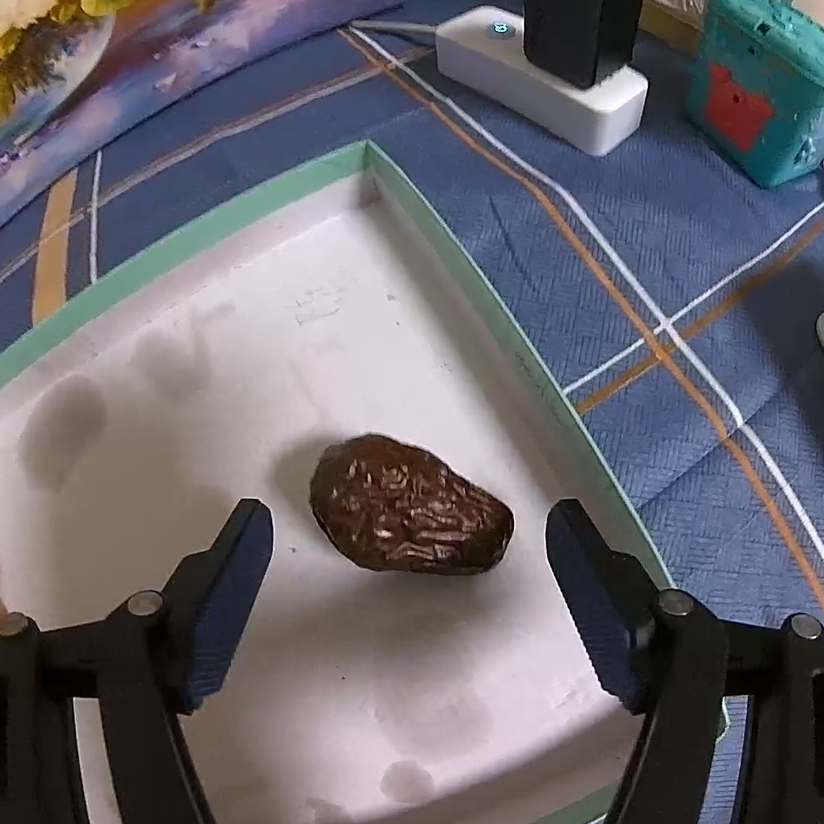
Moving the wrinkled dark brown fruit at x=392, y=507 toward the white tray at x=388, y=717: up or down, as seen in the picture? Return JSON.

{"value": "down"}

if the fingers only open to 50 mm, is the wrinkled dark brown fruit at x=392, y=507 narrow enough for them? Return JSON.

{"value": true}

